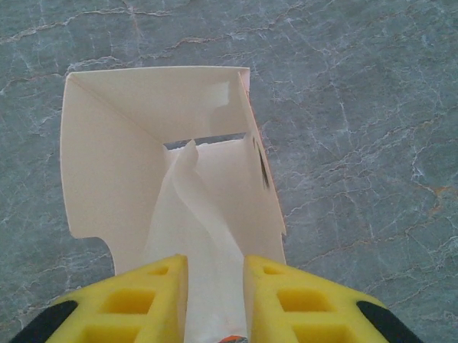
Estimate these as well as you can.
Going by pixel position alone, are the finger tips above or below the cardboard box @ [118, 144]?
below
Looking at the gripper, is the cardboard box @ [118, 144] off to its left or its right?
left
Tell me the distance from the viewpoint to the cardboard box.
11.9 centimeters
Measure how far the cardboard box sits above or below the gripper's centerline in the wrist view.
up by 2.5 centimeters
